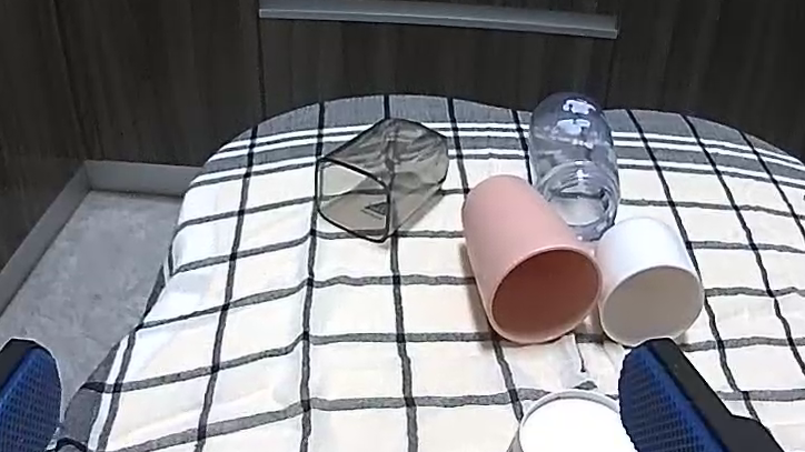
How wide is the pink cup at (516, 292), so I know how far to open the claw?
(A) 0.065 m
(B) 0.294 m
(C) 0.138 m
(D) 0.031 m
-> (A)
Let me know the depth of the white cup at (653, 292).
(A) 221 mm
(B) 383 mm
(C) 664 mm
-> (B)
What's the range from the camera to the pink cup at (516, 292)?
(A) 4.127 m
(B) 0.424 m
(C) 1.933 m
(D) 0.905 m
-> (B)
